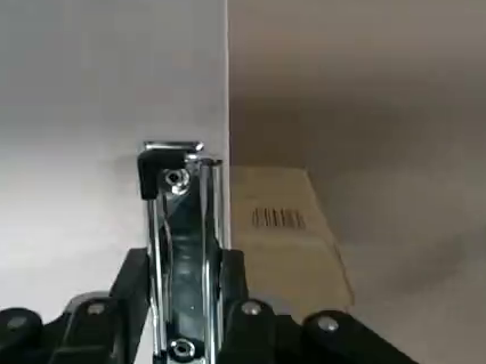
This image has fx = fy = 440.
**Please say if the box at (x=296, y=272) is on the left or right of the tool.**
Right.

**What lateral and vertical jog brings the TCP onto the line toward the metal clip at (x=181, y=186)?**
0.1 cm to the left and 3.3 cm up.

**How far forward of the tool tip is the box at (x=296, y=272), along the tool axis?**
24.0 cm.

